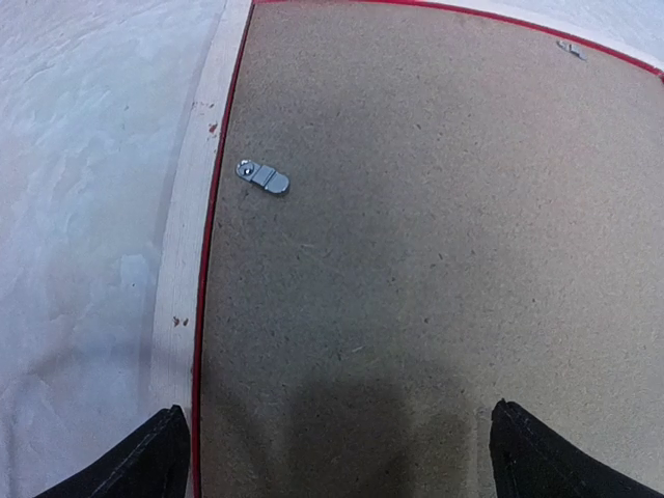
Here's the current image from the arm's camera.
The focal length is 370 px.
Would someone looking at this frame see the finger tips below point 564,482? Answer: no
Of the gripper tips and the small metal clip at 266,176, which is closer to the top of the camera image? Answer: the small metal clip at 266,176
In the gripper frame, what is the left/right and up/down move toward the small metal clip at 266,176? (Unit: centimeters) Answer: left by 2.6, up by 5.2
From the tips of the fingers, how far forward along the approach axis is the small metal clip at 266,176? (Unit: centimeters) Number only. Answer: 7.2
